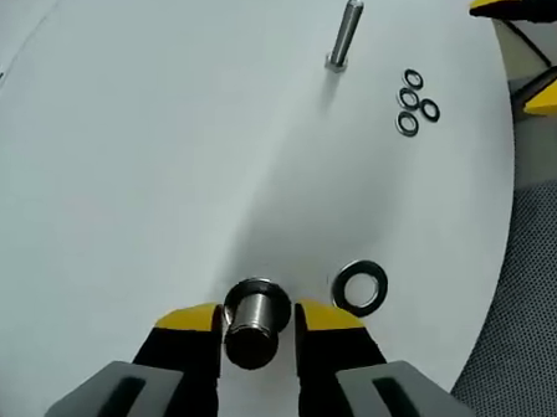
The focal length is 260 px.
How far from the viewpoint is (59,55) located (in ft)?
0.54

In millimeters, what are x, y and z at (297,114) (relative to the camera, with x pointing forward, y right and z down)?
(162, 13, -60)

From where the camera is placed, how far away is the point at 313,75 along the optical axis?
16.6cm

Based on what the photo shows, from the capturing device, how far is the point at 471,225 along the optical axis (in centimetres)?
15.9

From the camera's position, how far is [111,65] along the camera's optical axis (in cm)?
16.3

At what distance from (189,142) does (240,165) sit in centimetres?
3.7

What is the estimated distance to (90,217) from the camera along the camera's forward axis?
14.9cm

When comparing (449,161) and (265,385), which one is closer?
(265,385)

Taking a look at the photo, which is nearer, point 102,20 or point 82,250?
point 82,250

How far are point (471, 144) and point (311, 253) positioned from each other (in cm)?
15.8

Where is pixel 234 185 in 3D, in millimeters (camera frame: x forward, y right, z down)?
(156, -26, -14)

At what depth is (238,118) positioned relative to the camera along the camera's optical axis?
0.526 ft

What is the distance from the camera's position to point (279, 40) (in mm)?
169

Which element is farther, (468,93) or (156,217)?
(468,93)

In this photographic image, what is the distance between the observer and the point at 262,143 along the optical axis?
6.26 inches

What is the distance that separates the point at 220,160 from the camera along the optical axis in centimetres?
15.7

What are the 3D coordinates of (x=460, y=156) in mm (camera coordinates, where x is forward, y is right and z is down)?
(165, 142, -36)

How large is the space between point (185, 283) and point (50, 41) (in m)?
0.31

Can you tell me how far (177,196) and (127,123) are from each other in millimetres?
69

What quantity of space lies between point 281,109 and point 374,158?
6.8cm

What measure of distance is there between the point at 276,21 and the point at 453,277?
0.774 ft
